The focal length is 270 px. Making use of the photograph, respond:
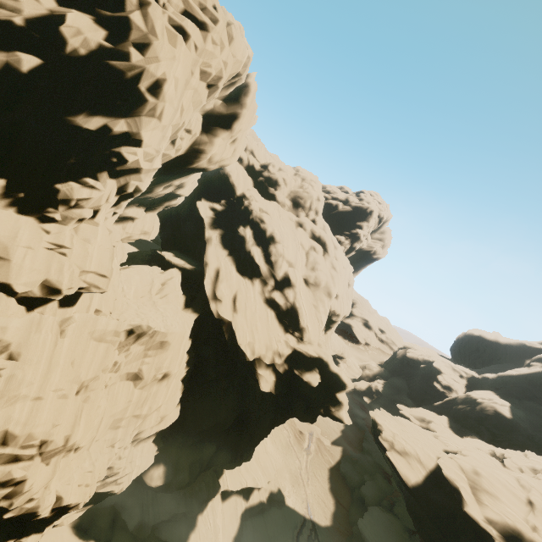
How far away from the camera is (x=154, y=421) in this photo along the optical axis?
72.0 ft

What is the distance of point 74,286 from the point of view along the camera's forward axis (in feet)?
45.5

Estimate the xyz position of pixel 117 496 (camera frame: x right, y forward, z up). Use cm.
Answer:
(-1350, 2380, -1982)

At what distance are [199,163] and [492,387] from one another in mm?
70097

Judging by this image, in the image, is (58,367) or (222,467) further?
(222,467)

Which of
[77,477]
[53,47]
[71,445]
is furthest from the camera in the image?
[77,477]

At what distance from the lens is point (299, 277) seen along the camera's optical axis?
34.3 meters

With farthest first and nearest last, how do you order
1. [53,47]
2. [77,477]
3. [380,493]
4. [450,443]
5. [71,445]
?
[380,493] → [450,443] → [77,477] → [71,445] → [53,47]

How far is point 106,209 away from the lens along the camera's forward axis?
1623 centimetres

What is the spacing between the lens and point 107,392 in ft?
59.3

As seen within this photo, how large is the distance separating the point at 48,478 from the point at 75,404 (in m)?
3.71

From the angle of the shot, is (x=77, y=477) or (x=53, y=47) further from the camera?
(x=77, y=477)

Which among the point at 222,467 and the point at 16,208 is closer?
the point at 16,208

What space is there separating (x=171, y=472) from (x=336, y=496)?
32338 millimetres

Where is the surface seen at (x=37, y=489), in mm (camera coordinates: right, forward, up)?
(-11683, 13570, -10962)

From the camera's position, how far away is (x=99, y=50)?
12469 millimetres

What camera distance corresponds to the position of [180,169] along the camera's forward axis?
21.8m

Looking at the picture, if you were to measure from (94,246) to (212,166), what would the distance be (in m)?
11.7

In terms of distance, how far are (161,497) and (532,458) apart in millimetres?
47103

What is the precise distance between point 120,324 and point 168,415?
37.9 ft

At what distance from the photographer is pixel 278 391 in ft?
91.1

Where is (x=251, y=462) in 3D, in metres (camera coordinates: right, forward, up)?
(-2.67, 36.38, -25.75)

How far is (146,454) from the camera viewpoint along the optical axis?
2239 cm
